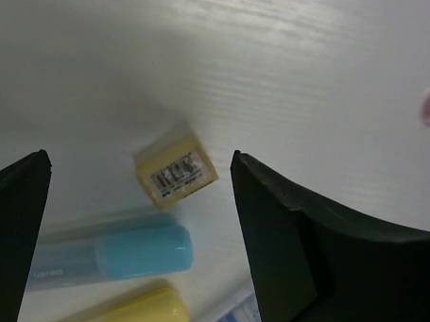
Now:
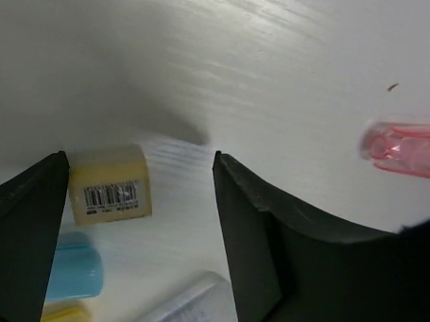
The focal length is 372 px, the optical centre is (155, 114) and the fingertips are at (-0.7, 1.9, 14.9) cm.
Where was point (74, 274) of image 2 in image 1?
[159, 250]
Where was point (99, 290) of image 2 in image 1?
[190, 263]
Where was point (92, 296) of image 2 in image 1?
[183, 269]
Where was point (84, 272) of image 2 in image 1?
[171, 247]
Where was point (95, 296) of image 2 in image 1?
[185, 269]
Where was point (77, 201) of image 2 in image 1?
[150, 188]
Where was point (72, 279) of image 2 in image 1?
[158, 254]
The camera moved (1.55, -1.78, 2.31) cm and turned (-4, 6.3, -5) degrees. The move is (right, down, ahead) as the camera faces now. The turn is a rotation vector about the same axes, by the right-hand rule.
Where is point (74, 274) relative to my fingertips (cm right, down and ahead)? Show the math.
Match in image 1: (159, 250)
Lens distortion: small
Corrected for the turn = (159, 250) rotated by (4, -6.3, 5) degrees = (108, 220)
Disparity in y = 220 - 274 = -54 px
Pixels from centre = 220 - 114 = 106 px
Depth = (focal length * move down - pixels from centre * move ahead) / disparity = (372 * (-1.78) - 106 * 2.31) / (-54) = (-662.16 - 244.86) / (-54) = -907.02 / (-54) = 16.8 cm
Right of the camera = (x - centre x) * depth / focal length = (74 - 155) * 16.8 / 372 = -3.7 cm
Down from the camera = (y - centre y) * depth / focal length = (274 - 114) * 16.8 / 372 = 7.2 cm
Offset = (right, down, depth) - fingertips = (-3.7, 7.2, 16.8) - (-0.7, 1.9, 14.9) = (-3.0, 5.3, 1.9) cm
Between the fingers? no
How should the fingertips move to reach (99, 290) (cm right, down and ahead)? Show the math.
Match in image 1: (190, 263)
Lens distortion: small
Corrected for the turn = (190, 263) rotated by (4, -6.3, 5) degrees = (137, 234)
Disparity in y = 234 - 290 = -56 px
Pixels from centre = 234 - 114 = 120 px
Depth = (focal length * move down - pixels from centre * move ahead) / disparity = (372 * (-1.78) - 120 * 2.31) / (-56) = (-662.16 - 277.2) / (-56) = -939.36 / (-56) = 16.8 cm
Right of the camera = (x - centre x) * depth / focal length = (99 - 155) * 16.8 / 372 = -2.5 cm
Down from the camera = (y - centre y) * depth / focal length = (290 - 114) * 16.8 / 372 = 7.9 cm
Offset = (right, down, depth) - fingertips = (-2.5, 7.9, 16.8) - (-0.7, 1.9, 14.9) = (-1.8, 6.0, 1.9) cm
Between the fingers? no
